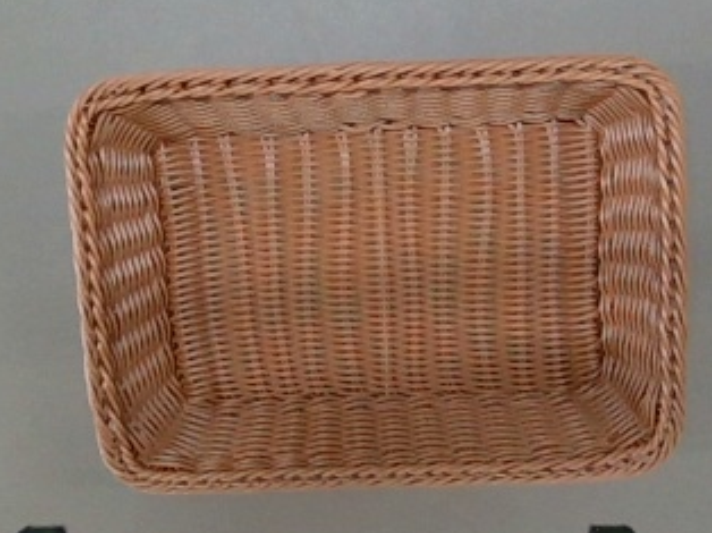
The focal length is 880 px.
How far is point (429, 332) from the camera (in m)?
0.556
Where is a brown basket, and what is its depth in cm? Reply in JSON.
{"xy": [361, 273], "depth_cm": 55.1}
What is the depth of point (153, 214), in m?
0.540
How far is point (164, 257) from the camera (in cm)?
54.9
